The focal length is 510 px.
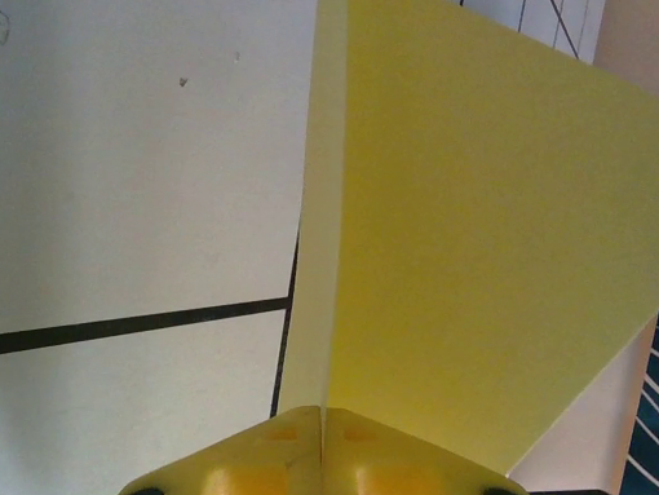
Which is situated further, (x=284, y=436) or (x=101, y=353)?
(x=101, y=353)

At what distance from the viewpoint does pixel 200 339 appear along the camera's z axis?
136mm

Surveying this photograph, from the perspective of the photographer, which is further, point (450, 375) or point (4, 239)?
point (450, 375)

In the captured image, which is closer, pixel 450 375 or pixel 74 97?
pixel 74 97

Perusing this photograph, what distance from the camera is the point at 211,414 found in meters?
0.145

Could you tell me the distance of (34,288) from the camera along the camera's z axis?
9.5 cm

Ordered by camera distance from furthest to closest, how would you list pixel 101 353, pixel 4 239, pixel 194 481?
pixel 101 353, pixel 4 239, pixel 194 481

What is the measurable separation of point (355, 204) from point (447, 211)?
1.9cm

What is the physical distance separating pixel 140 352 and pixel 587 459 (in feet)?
2.170

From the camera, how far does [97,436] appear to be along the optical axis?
0.114 m

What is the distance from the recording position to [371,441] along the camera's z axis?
0.077m

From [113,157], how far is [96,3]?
0.029m

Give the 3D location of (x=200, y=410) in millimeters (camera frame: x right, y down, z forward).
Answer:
(-36, 46, 141)

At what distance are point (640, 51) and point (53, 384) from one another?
69.4 centimetres

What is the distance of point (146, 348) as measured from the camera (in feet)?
0.398

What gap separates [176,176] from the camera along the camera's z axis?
0.391ft

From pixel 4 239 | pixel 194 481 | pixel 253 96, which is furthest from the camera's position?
pixel 253 96

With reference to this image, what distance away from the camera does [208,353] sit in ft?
0.458

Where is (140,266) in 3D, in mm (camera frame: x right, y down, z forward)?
(-43, 4, 115)

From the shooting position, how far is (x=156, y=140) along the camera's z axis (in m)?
0.113

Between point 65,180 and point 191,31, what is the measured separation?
1.78 inches

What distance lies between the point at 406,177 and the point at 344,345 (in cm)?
3.7

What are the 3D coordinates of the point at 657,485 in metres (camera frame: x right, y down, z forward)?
(0.372, 0.271, 0.595)
